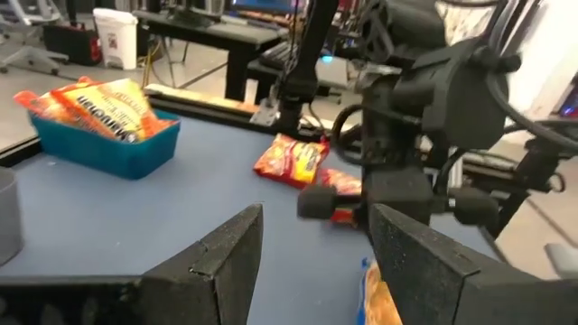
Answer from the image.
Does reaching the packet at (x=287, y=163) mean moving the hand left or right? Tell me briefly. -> Left!
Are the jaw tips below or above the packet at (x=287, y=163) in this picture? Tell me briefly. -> The jaw tips appear below the packet at (x=287, y=163) in the picture.
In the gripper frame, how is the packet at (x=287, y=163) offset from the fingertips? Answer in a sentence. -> Move the gripper 18 mm to the left, 115 mm down and 378 mm forward.
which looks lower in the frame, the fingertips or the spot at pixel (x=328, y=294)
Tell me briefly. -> The spot at pixel (x=328, y=294) is lower in the frame.
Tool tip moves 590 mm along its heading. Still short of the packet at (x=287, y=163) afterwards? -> No
